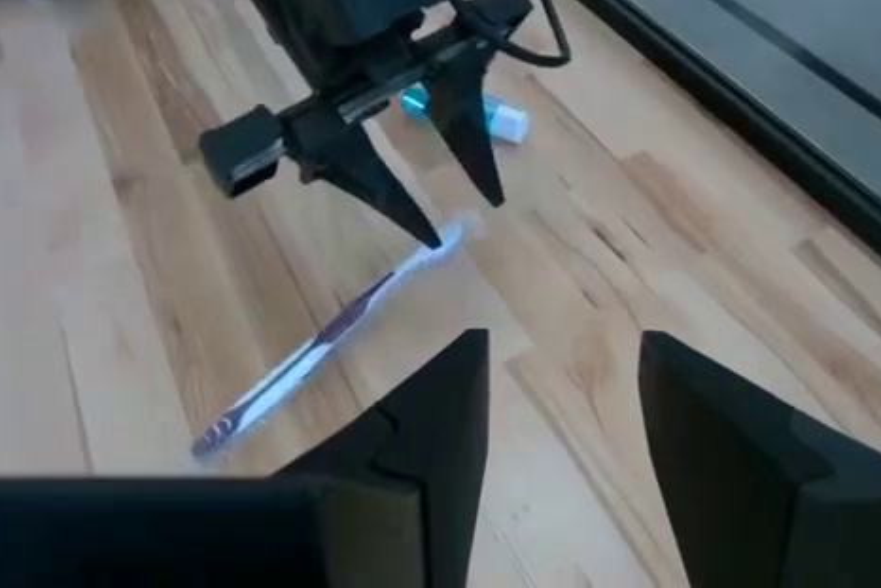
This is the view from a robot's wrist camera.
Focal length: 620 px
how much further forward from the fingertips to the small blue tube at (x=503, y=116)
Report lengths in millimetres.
336
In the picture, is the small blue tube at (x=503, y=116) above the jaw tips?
yes
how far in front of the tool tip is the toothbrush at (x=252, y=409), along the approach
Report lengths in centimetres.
16.7
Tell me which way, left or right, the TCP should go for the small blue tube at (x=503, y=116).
left
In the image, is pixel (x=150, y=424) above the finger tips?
no
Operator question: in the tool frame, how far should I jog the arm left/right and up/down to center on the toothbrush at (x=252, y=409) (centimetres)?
left by 14.1 and down by 12.9
